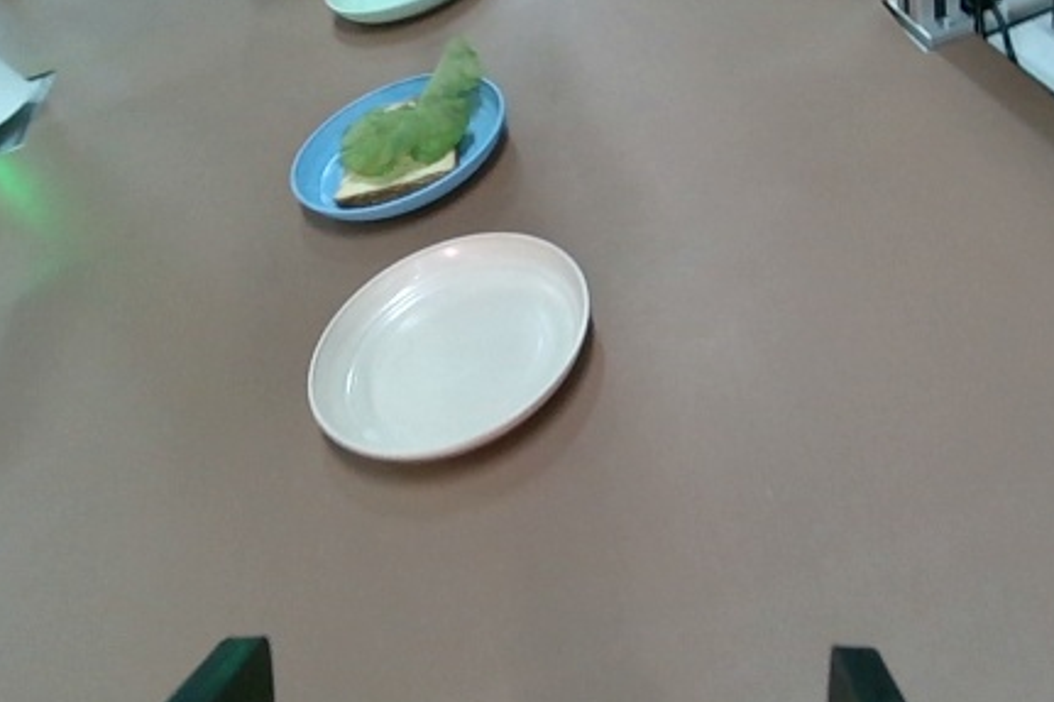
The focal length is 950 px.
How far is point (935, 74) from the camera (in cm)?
73.6
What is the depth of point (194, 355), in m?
0.729
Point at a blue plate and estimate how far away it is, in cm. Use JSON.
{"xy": [314, 172], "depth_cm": 83.8}
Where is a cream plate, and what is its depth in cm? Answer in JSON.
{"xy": [460, 336], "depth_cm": 65.7}
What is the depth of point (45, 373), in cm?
76.2
